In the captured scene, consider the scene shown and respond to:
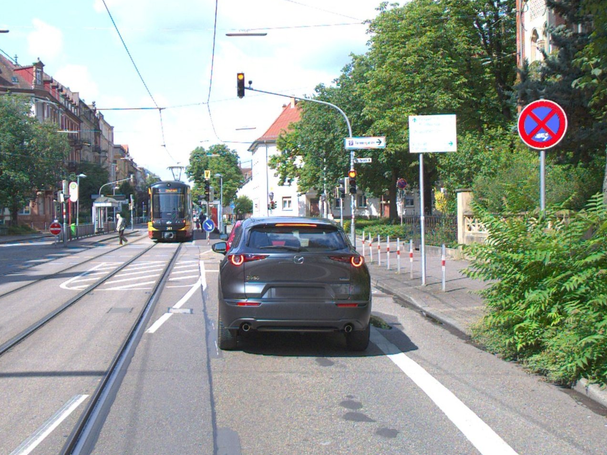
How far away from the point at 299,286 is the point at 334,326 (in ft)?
1.86

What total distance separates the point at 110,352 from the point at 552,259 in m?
5.02

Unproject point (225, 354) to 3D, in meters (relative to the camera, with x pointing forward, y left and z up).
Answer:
(8.69, 0.89, -1.37)

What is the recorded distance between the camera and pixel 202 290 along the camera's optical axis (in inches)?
629

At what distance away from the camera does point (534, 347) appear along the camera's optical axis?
8628 mm

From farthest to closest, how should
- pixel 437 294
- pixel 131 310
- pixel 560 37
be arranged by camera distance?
pixel 437 294 → pixel 560 37 → pixel 131 310

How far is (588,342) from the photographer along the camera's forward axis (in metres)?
7.04

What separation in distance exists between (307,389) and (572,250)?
3.34 meters

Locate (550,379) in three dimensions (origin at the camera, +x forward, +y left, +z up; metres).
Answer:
(7.78, -2.43, -1.43)

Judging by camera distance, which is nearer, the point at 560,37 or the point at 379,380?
the point at 379,380

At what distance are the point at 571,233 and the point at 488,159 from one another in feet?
49.9

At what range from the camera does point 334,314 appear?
27.5 ft

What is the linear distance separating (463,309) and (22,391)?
8.41 m

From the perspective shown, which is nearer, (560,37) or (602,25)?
(602,25)

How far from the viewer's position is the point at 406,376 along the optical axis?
7736 millimetres

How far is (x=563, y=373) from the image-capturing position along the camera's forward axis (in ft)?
24.8

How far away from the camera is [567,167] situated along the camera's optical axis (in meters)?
16.3

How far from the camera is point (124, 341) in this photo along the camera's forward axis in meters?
9.32

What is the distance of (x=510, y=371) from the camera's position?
8.16 meters

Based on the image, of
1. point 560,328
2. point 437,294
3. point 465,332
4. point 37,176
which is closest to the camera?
point 560,328

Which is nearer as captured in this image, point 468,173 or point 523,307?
point 523,307

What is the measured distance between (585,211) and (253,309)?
352 cm

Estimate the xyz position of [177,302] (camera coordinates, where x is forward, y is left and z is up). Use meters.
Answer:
(13.73, 2.26, -1.29)
